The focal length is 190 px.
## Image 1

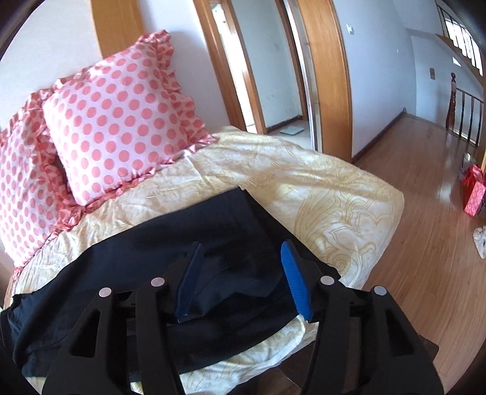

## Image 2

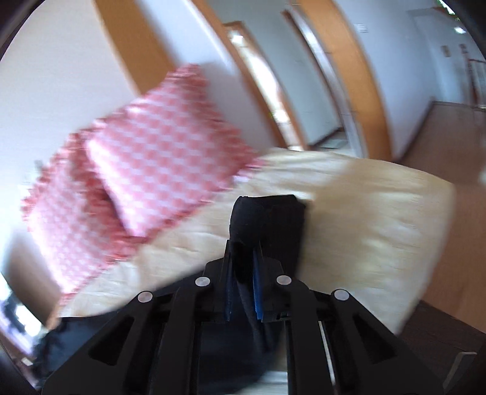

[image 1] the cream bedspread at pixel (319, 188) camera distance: 0.23 m.
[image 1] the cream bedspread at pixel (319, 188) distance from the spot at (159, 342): 0.24 m.
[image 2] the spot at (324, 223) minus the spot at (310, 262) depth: 0.04 m.
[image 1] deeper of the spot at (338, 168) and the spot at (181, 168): The spot at (181, 168).
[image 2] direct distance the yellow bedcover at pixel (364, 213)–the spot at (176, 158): 0.42 m.
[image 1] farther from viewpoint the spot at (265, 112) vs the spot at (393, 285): The spot at (265, 112).
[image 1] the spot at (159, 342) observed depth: 0.04 m.
